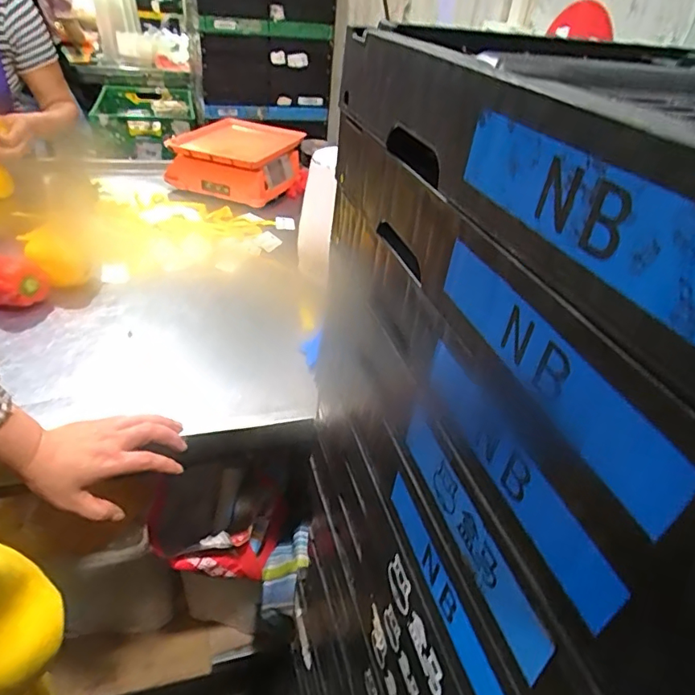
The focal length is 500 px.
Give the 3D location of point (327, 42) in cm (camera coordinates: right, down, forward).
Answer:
(-7.4, -114.9, 189.7)

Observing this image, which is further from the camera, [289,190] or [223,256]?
[289,190]

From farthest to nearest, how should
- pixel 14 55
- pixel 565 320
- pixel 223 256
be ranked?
pixel 14 55 > pixel 223 256 > pixel 565 320

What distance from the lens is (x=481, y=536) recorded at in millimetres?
167

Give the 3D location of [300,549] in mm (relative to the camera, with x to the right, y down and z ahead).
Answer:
(-75, 322, 806)

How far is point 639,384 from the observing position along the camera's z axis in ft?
0.319

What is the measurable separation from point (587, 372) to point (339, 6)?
2132mm

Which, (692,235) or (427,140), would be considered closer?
(692,235)

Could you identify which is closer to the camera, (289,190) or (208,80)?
(289,190)

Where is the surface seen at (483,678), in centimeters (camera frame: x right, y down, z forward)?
(4.7, 11.4, 17.4)

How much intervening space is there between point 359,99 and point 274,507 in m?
0.789

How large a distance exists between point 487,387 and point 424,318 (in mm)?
48

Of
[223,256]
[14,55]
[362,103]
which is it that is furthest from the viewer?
[14,55]

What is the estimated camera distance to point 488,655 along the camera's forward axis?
0.550ft

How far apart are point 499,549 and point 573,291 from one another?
0.286 ft

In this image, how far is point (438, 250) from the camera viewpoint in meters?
0.178

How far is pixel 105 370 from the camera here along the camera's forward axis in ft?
2.399

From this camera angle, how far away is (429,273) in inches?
7.36

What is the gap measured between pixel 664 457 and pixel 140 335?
81.0cm

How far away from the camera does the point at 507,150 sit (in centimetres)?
12.6

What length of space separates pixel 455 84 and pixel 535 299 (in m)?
0.072

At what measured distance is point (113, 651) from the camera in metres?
0.910

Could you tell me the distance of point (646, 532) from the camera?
10.1cm
